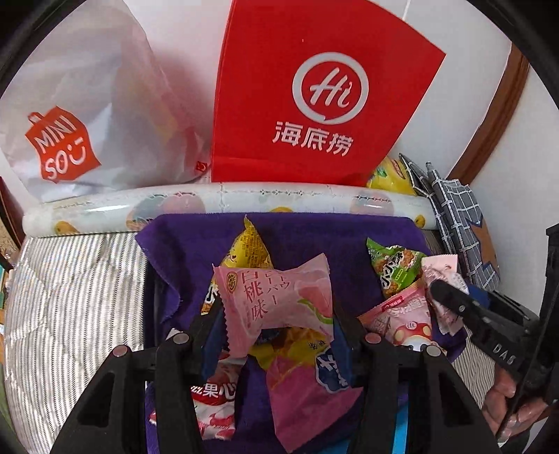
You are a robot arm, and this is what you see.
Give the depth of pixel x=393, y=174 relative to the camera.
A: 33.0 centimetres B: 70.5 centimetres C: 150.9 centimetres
A
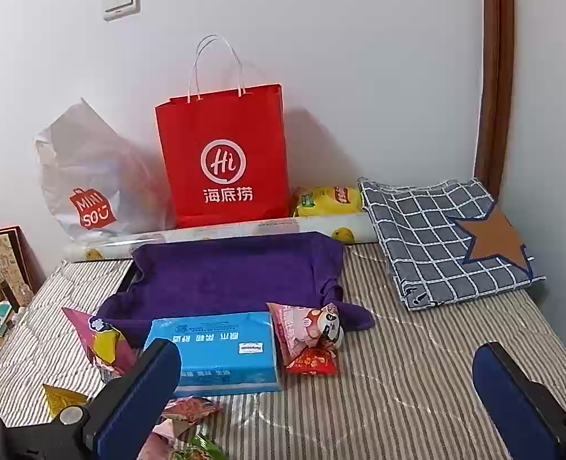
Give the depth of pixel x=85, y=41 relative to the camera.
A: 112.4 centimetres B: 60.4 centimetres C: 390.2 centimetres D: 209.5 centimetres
B
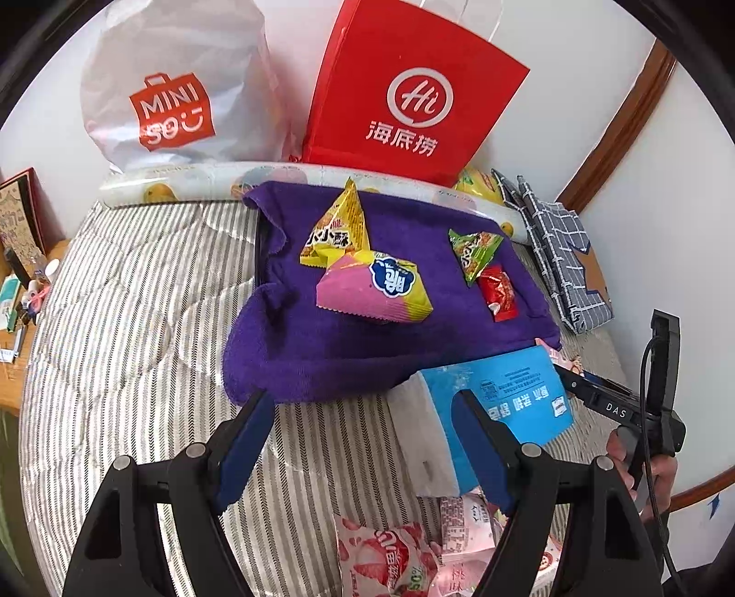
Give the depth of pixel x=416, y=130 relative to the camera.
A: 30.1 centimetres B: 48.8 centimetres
A
